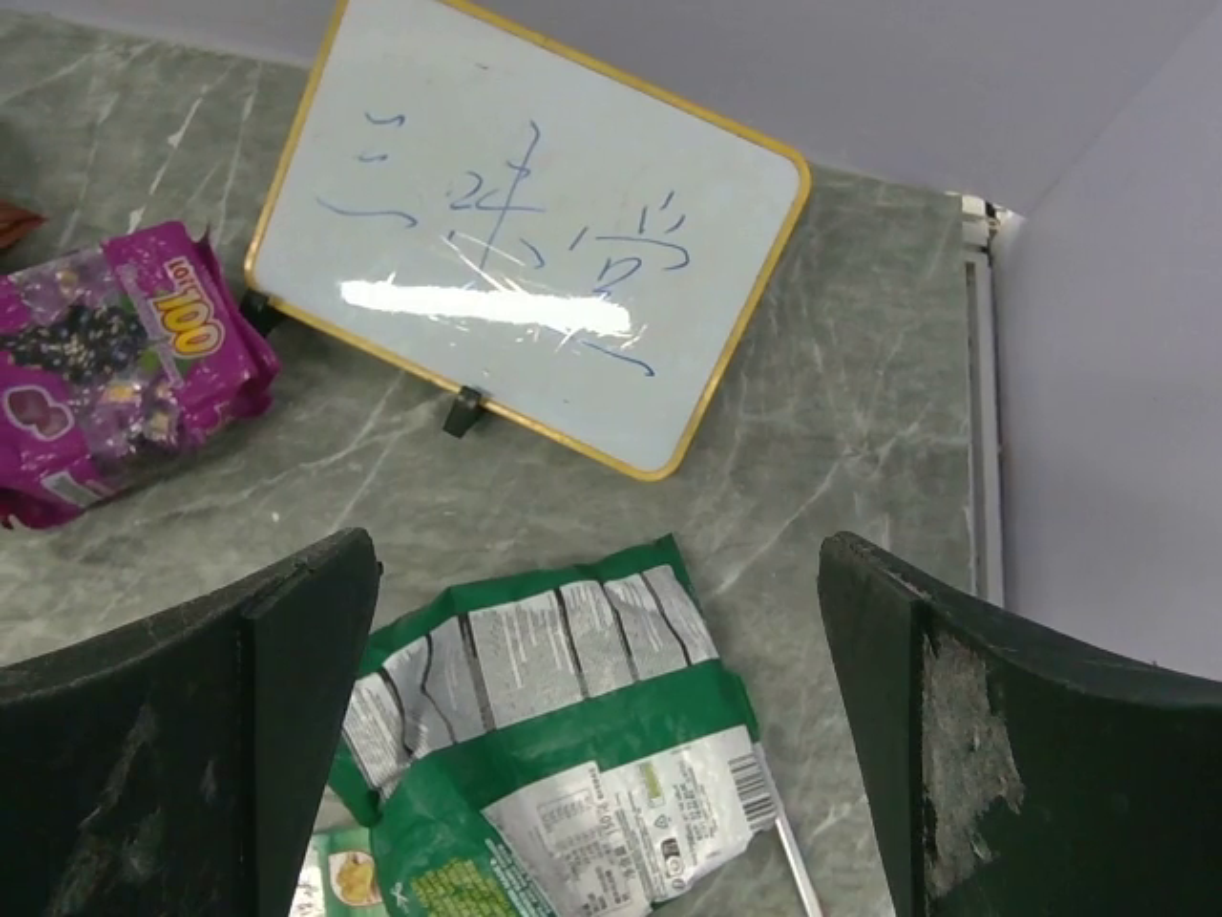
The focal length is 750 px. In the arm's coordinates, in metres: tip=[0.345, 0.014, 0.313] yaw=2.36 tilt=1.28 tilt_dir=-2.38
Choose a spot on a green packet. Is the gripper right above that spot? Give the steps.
Green packet: pixel (548, 755)
Where the gripper would land: (577, 680)
Error right in the picture: about -0.013 m
Error up in the picture: about -0.037 m
Picture right, in the arm's axes = (cos(yaw), sin(yaw)) = (cos(2.36), sin(2.36)) = (-0.710, 0.704)
Picture up, in the arm's axes = (-sin(yaw), cos(yaw)) = (-0.704, -0.710)
Move = error right * picture right + error up * picture up = -0.013 * (-0.710, 0.704) + (-0.037) * (-0.704, -0.710) = (0.035, 0.017) m
Goal = tip + move = (0.345, 0.014) + (0.035, 0.017) = (0.380, 0.031) m
Distance to move = sqrt(0.035^2 + 0.017^2) = 0.039 m
Lined up (within 0.02 m)? 0.039 >= 0.02, so no
